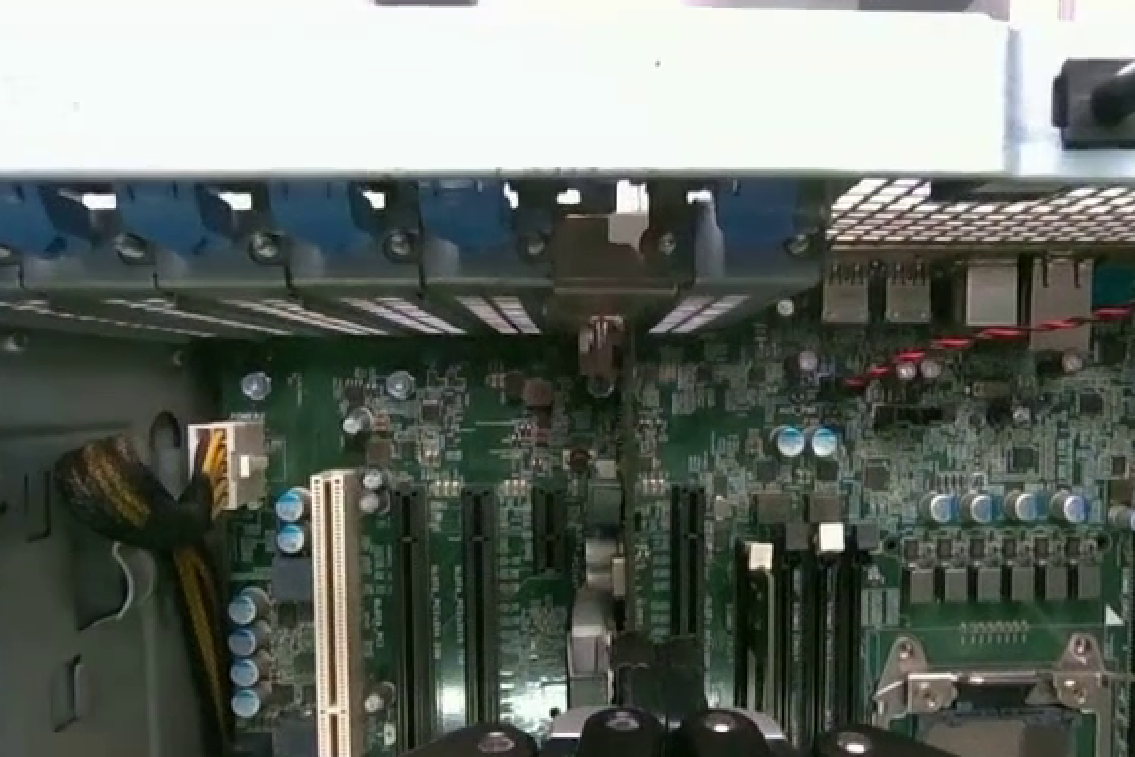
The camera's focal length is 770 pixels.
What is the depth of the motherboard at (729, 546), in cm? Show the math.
Physical span ≈ 27.6 cm
Edges: (227, 538), (1134, 553)
Span in pixels = √((1134 - 227)² + (553 - 538)²) = 907 px
Distance = focal length × physical span / span in pixels = 770 × 27.6 / 907 = 23.4 cm
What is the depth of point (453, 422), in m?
0.227
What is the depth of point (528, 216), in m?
0.118
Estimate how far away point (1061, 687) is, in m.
0.234
